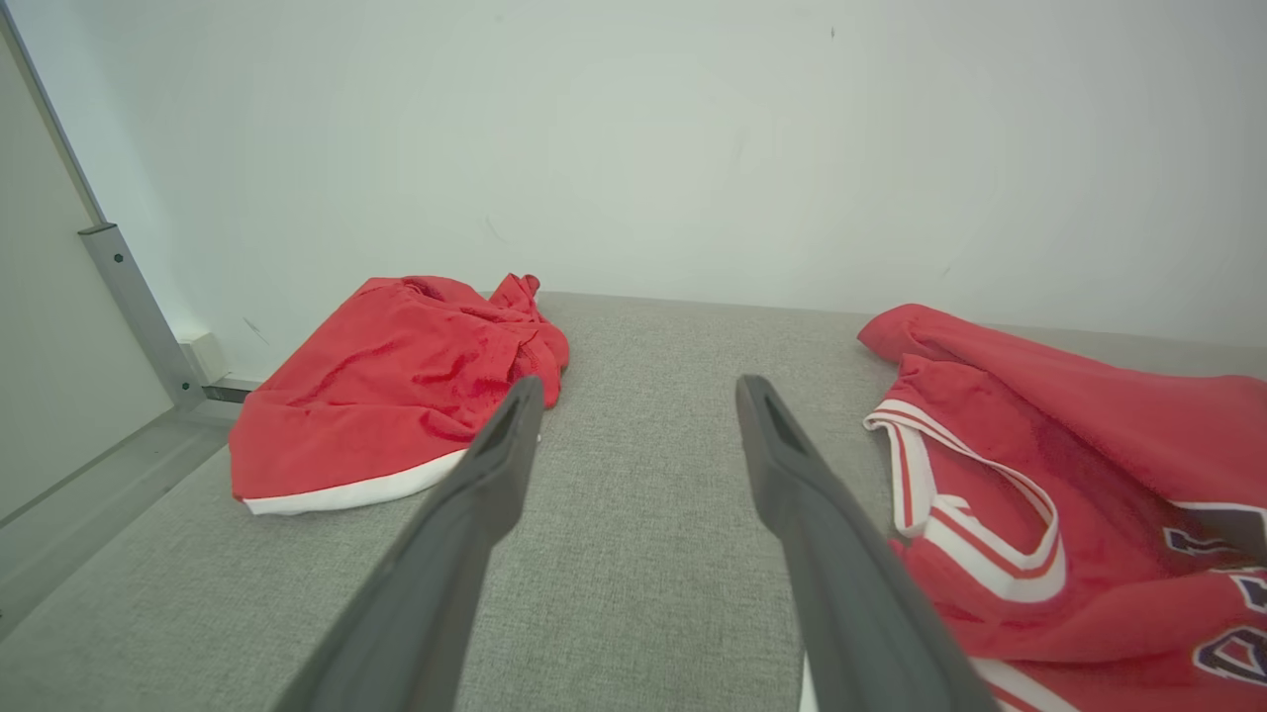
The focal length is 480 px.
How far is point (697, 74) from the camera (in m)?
0.52
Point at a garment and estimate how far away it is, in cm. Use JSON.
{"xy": [362, 418], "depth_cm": 26.7}
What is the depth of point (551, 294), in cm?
50.0
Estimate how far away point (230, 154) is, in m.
0.65
